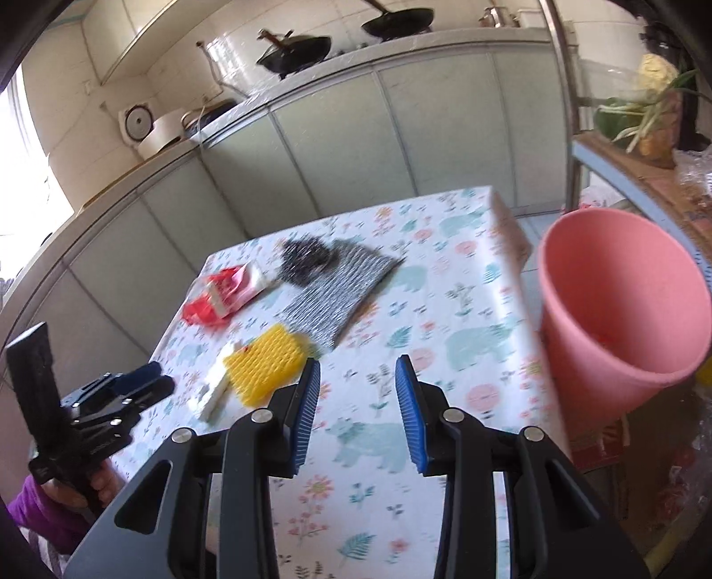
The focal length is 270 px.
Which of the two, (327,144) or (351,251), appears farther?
(327,144)

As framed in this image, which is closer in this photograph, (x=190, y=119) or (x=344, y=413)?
(x=344, y=413)

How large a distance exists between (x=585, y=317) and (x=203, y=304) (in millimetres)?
555

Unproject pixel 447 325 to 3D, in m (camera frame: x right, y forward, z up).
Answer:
(0.075, 0.221, -0.027)

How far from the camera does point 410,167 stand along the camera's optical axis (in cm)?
90.8

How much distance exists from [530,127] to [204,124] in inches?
50.17

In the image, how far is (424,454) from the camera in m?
0.068

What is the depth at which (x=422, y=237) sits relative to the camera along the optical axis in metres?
0.317

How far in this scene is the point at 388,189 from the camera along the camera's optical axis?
0.980 m

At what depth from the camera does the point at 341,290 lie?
11.48 inches

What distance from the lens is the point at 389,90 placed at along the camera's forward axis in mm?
710

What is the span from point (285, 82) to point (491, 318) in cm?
94.5

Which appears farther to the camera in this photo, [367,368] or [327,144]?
[327,144]

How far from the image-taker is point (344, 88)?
71.8cm

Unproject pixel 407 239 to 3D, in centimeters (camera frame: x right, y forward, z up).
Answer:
(6.1, 32.5, 6.5)

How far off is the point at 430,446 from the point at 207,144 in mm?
1205

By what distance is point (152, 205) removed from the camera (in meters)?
0.694

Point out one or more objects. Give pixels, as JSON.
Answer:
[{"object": "pink bin", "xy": [623, 312]}]
